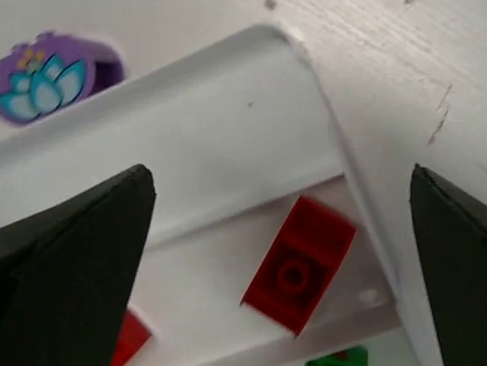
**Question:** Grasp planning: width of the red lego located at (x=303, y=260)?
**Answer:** 3.2 centimeters.

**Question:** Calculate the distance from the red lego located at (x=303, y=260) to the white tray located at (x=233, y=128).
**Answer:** 8.3 centimeters.

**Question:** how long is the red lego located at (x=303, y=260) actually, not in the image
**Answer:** 5.9 centimeters.

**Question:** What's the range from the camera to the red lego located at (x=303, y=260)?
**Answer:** 22.9 centimeters.

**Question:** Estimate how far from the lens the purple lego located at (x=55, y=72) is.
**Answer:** 25.1 centimeters.

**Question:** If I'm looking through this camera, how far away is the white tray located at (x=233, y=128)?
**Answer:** 27.0 centimeters.

